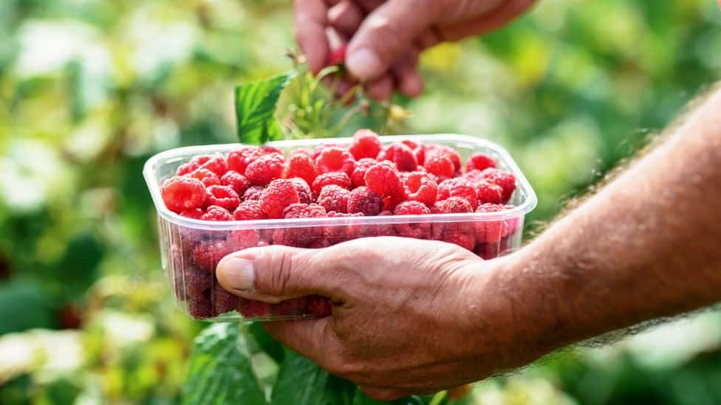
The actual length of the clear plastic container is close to 17.5 cm.
